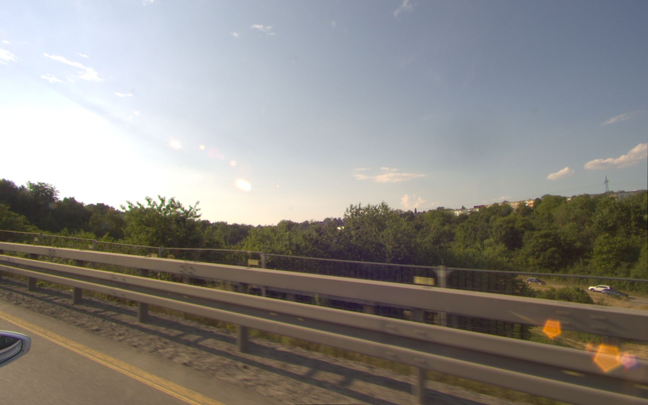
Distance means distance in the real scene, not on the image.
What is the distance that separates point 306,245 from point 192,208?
343 inches

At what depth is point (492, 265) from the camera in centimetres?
3160

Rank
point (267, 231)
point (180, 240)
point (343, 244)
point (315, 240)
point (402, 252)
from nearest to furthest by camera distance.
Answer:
point (180, 240) → point (315, 240) → point (343, 244) → point (402, 252) → point (267, 231)

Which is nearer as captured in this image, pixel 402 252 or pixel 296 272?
pixel 296 272

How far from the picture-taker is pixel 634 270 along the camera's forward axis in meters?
79.9

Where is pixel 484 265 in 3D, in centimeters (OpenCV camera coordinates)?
(1532, 516, 3162)

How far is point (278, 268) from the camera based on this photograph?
2244 cm

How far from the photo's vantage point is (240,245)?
80.4ft

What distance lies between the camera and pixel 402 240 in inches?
1223

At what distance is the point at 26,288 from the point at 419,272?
967 inches

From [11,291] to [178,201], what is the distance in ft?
52.9

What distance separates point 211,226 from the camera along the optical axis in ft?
79.6

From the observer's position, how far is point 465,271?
31.0 metres

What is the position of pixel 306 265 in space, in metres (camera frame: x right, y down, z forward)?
(-1.14, 3.58, 21.72)

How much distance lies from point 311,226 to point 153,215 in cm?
1080

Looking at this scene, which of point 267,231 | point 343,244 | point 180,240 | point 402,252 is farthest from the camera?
point 267,231

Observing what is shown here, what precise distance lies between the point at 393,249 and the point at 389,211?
8493 millimetres

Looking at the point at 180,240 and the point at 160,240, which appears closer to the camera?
the point at 180,240

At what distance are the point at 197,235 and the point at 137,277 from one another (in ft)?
50.8

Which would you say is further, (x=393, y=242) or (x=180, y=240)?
(x=393, y=242)

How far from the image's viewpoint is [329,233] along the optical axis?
86.6 feet

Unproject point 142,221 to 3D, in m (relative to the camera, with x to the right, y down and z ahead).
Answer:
(-11.24, 0.77, 20.45)

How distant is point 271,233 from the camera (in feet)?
96.0
